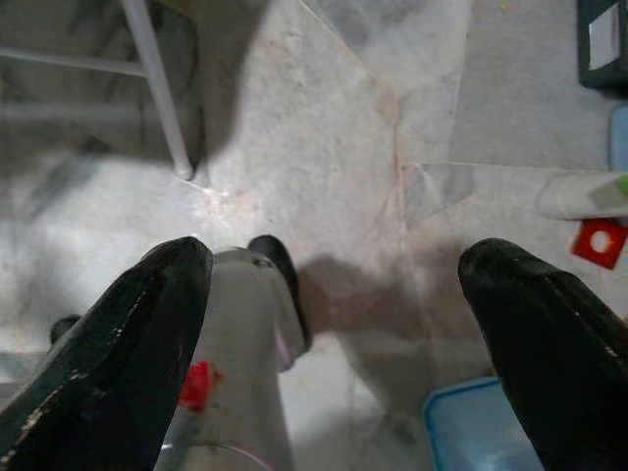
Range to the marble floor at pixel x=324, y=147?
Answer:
The distance from the camera to the marble floor at pixel x=324, y=147 is 60.7 cm.
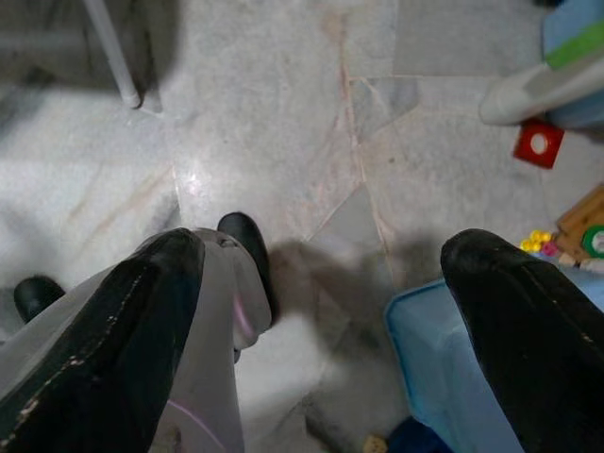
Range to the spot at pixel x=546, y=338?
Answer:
The distance from the camera to the spot at pixel x=546, y=338 is 6.5 cm.
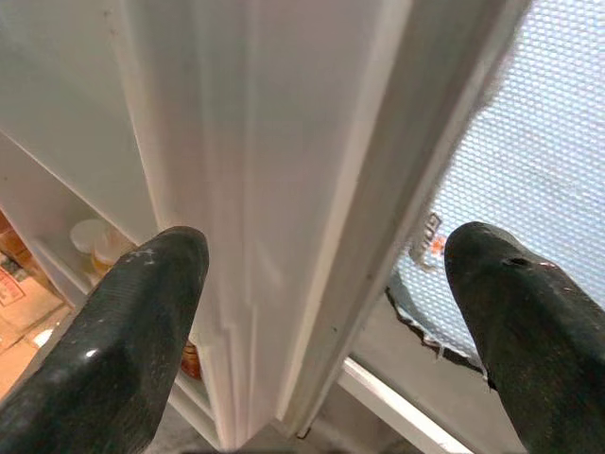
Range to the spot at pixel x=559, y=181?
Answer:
The distance from the camera to the spot at pixel x=559, y=181 is 36.8 cm.
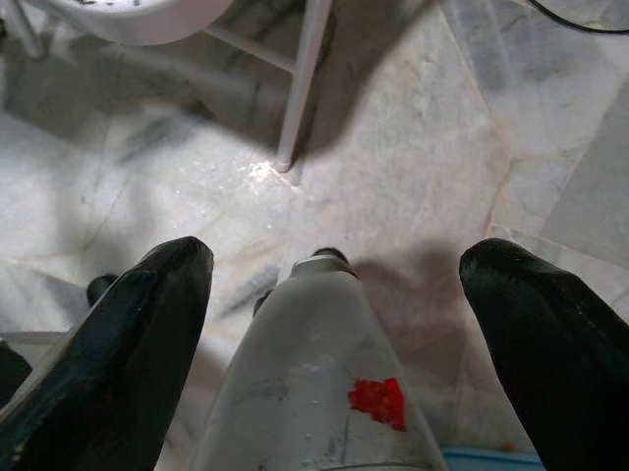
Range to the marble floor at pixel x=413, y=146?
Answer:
The distance from the camera to the marble floor at pixel x=413, y=146 is 58.7 cm.
